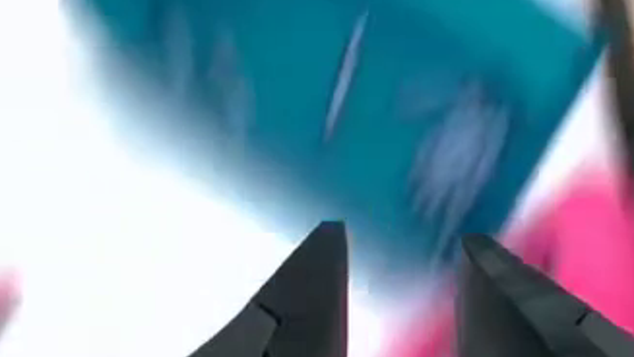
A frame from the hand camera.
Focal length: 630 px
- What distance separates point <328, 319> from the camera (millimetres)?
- Roughly 73 mm.
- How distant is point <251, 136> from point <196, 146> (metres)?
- Roughly 0.032 m.
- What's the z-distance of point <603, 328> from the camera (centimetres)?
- Roughly 6.9 cm.
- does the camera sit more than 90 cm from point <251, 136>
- No.
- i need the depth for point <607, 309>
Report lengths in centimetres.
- Roughly 36.5 cm.
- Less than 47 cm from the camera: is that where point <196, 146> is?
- Yes.
